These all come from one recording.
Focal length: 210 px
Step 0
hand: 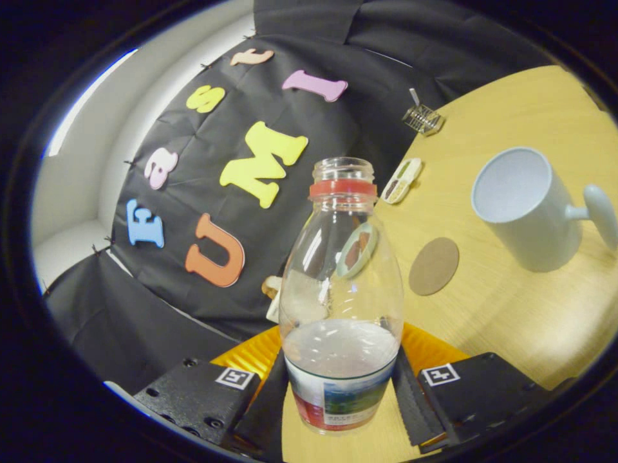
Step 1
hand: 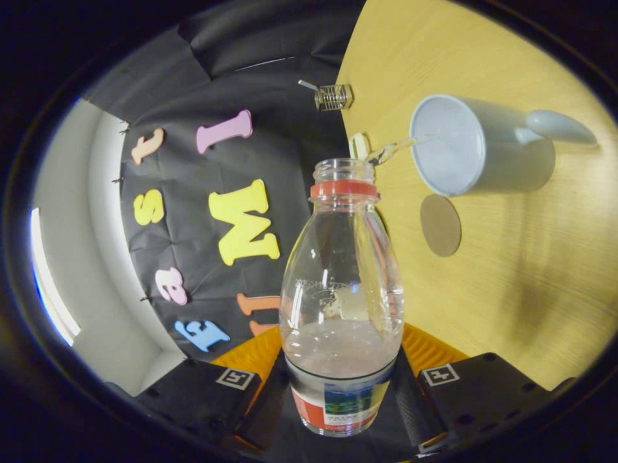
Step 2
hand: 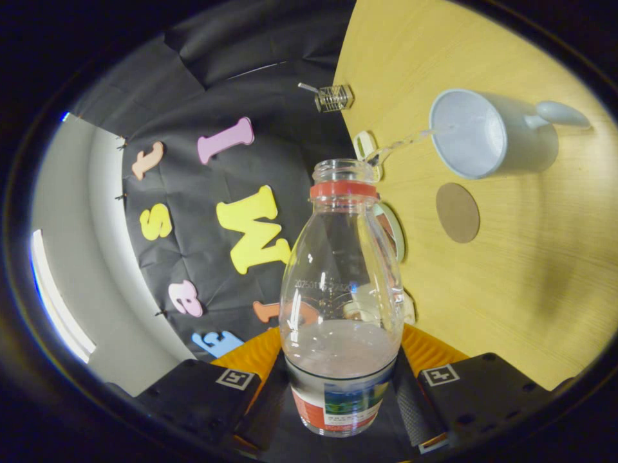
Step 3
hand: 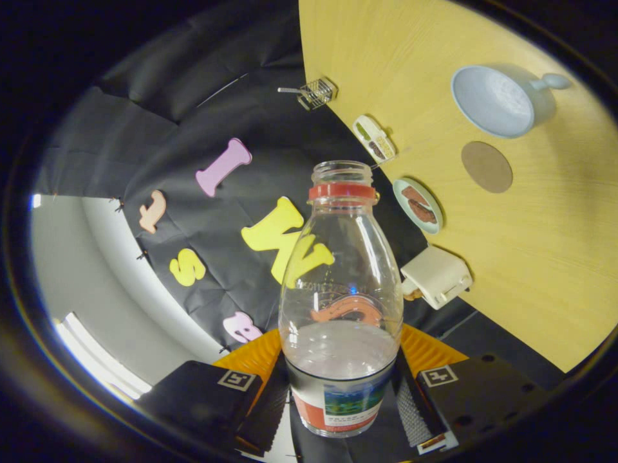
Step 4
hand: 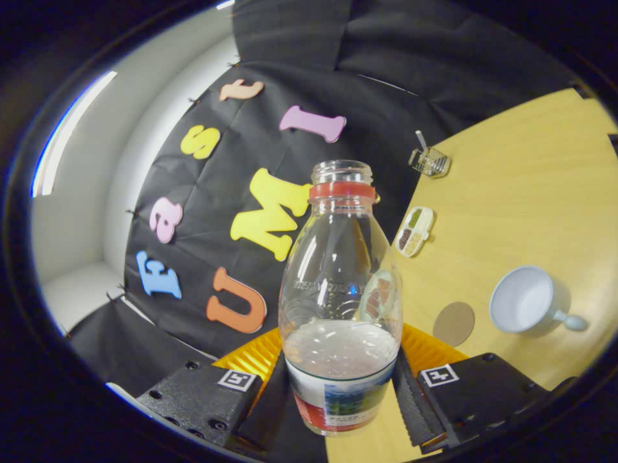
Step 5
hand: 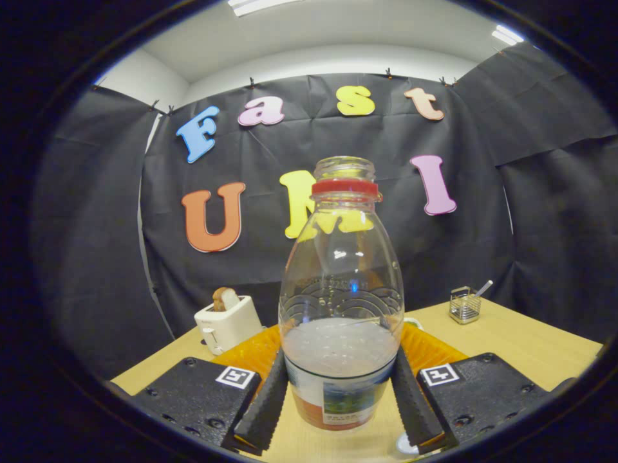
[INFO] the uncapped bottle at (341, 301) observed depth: 7.9 centimeters.
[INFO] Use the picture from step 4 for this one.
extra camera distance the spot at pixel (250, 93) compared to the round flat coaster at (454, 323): 56.7 centimeters.
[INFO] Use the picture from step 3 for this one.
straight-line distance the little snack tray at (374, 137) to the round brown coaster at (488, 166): 31.7 centimeters.
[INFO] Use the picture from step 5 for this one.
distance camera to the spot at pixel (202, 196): 82.5 centimeters.
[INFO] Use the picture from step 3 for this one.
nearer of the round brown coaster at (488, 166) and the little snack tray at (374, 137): The round brown coaster.
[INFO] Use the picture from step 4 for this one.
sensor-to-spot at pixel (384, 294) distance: 7.9 centimeters.
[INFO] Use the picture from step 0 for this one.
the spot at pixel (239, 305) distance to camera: 85.9 centimeters.
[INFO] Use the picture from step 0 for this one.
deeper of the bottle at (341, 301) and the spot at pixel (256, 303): The spot at pixel (256, 303).
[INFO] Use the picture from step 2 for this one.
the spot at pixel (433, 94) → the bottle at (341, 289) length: 28.9 centimeters.
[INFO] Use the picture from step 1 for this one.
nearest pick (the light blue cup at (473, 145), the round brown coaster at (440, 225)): The light blue cup.
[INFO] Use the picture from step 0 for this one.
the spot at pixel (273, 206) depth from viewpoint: 81.8 centimeters.
